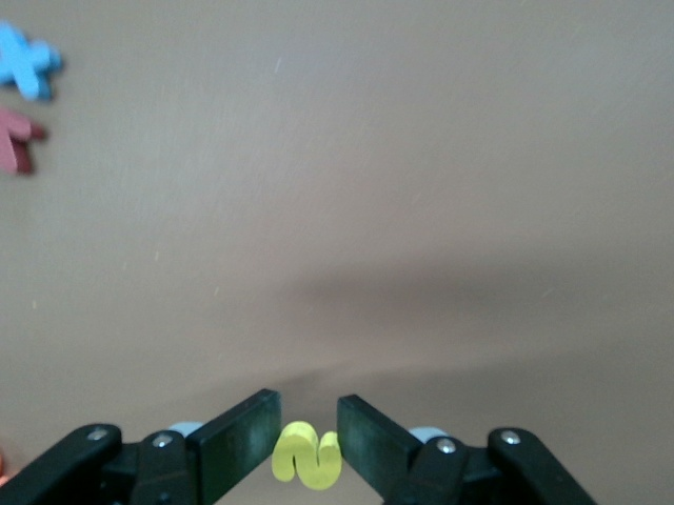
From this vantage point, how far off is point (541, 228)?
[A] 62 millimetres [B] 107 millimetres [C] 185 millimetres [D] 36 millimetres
C

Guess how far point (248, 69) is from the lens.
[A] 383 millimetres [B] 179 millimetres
B

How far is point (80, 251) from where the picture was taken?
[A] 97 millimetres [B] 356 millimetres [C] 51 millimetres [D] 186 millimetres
D

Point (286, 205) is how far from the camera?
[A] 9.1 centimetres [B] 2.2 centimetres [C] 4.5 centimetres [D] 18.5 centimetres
D

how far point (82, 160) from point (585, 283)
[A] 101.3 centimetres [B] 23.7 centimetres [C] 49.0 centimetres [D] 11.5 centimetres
B

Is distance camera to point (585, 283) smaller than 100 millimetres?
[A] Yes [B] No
B

